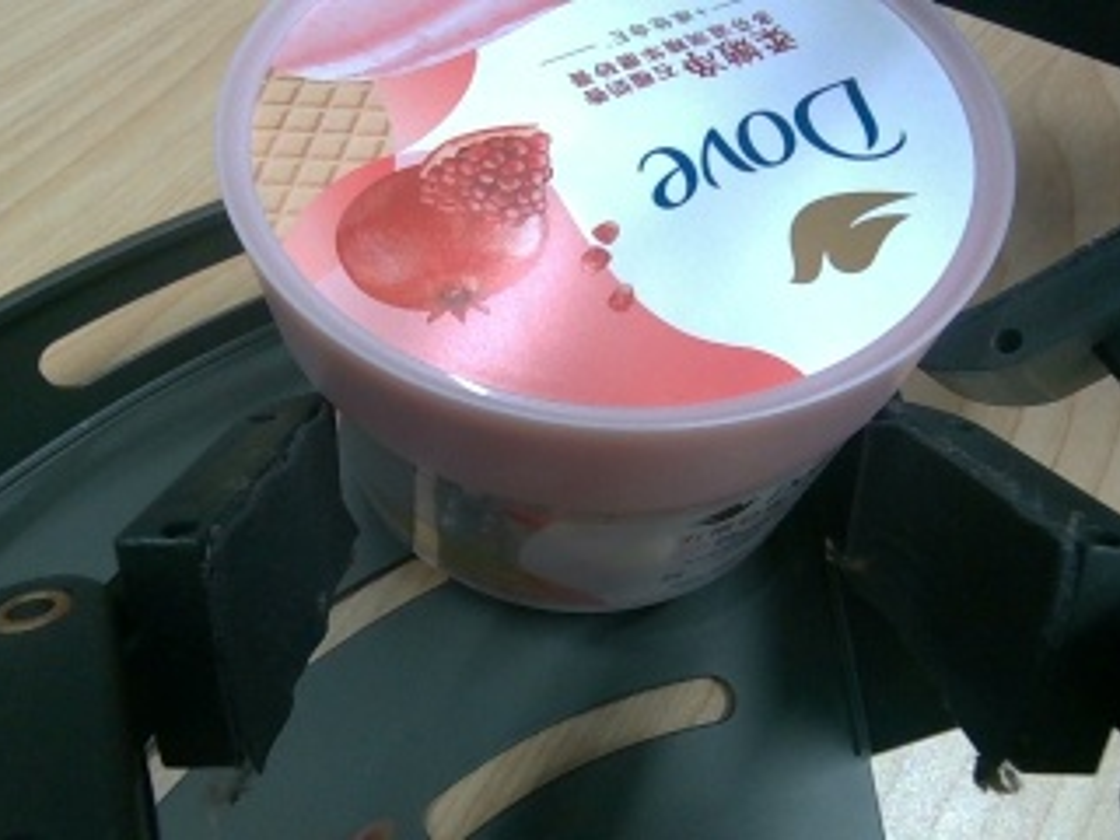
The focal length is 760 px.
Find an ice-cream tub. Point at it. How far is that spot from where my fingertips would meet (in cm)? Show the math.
Where the fingertips would meet: at (593, 471), depth ≈ 11.4 cm
Ice-cream tub: at (617, 218), depth ≈ 7.5 cm
Forward = object depth - fingertip depth = 7.5 - 11.4 = -3.9 cm
Right of the fingertips ≈ -0.1 cm
Down from the fingertips ≈ -2.7 cm
Total distance = √(forward² + right² + down²) = √((-3.9)² + (-0.1)² + (-2.7)²) = 4.7 cm
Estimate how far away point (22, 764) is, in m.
0.049
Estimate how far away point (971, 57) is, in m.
0.082
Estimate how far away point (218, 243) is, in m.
0.149
